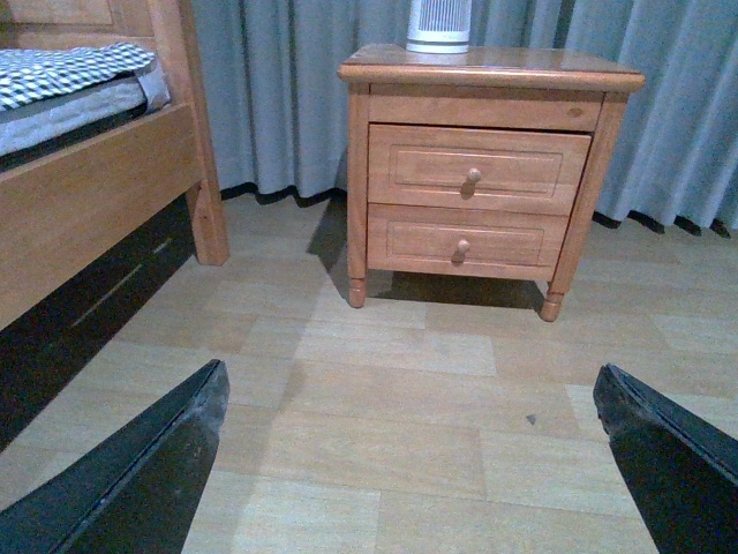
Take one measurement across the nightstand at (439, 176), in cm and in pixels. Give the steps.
Real span ≈ 43.5 cm
Opposite edges: (348, 170), (600, 188)
Span in the image = √((600 − 348)² + (188 − 170)²) = 253 px
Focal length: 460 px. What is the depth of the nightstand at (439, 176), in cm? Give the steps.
Depth = focal length × real span ÷ span in the image = 460 × 43.5 ÷ 253 = 79.1 cm
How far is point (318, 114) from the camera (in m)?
1.209
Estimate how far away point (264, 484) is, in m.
0.652
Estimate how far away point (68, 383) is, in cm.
81.2
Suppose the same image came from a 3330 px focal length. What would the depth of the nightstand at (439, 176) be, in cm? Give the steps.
Depth = focal length × real span ÷ span in the image = 3330 × 43.5 ÷ 253 = 572.5 cm
